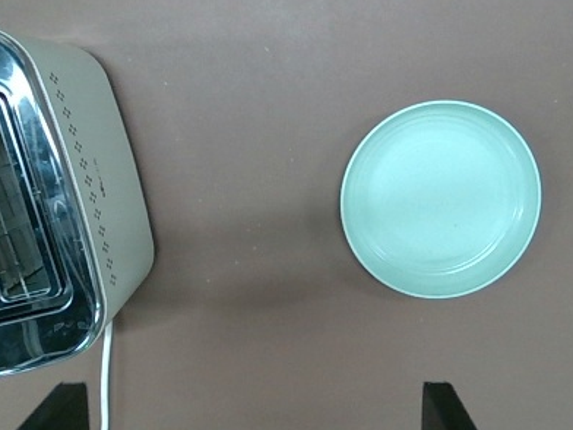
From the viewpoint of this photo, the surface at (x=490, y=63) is 548 mm away.
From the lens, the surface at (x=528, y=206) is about 563 mm away.
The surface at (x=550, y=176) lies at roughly 572 mm from the camera.
